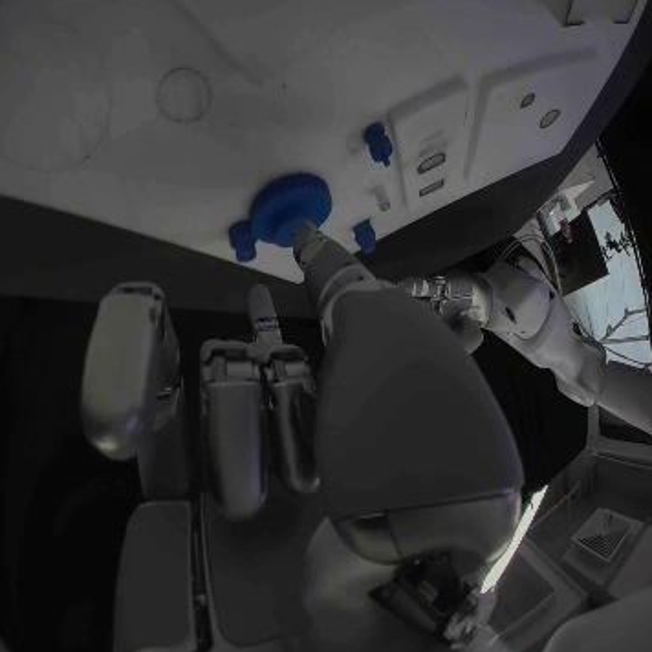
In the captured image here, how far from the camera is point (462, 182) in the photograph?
0.214 m

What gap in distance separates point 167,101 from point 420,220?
0.282 meters

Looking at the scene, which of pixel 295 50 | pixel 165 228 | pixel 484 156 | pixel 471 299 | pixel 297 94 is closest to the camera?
pixel 295 50

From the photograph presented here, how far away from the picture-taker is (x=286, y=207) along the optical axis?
156 millimetres

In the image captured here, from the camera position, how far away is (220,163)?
0.114 metres

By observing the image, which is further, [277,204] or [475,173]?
[475,173]

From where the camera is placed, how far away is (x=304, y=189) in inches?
5.84

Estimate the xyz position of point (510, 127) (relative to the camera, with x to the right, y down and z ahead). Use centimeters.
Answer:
(14.6, -12.4, 13.8)

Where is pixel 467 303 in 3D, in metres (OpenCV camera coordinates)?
(0.218, -0.027, 0.342)

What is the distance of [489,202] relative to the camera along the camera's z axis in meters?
0.293

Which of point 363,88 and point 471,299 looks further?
point 471,299

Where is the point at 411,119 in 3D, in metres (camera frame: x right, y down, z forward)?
(0.050, -0.096, 0.120)

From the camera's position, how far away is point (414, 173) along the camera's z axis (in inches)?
6.73

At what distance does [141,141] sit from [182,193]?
4.0 cm

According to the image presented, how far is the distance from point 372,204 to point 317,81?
128 millimetres

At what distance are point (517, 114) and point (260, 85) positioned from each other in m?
0.180

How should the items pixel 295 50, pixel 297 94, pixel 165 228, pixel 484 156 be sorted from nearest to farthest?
pixel 295 50 → pixel 297 94 → pixel 165 228 → pixel 484 156

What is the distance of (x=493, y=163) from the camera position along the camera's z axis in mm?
189

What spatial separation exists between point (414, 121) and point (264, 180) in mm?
96

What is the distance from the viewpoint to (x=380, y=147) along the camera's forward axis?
12.7 cm

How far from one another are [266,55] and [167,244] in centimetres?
13.2

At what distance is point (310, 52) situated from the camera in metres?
0.077

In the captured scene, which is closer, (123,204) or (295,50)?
(295,50)
